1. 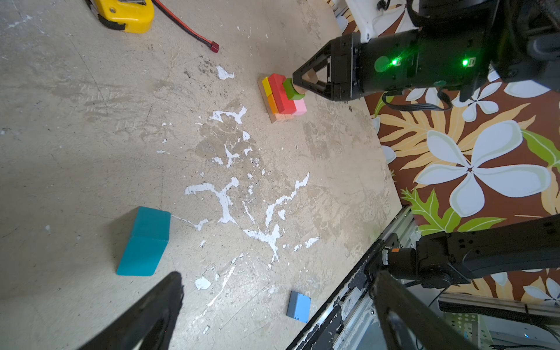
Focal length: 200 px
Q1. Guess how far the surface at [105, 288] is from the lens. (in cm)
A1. 16.7

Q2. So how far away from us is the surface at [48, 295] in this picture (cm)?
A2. 14.7

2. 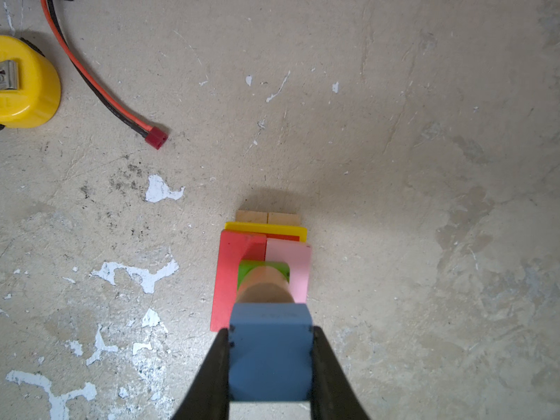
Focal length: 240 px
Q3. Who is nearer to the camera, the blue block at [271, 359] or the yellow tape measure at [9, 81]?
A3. blue block

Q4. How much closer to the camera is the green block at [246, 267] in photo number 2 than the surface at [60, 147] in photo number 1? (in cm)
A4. 3.3

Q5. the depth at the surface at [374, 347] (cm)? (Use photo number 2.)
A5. 20.2

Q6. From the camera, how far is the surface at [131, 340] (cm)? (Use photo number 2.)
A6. 18.5

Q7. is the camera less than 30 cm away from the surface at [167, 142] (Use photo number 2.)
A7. Yes

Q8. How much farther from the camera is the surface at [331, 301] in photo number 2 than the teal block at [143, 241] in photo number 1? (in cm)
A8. 2.9

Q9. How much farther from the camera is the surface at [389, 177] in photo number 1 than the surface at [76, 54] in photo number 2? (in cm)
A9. 47.1

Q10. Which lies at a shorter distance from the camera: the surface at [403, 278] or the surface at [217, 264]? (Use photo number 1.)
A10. surface at [217, 264]

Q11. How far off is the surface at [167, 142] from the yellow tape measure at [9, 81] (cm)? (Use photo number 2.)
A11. 10.7

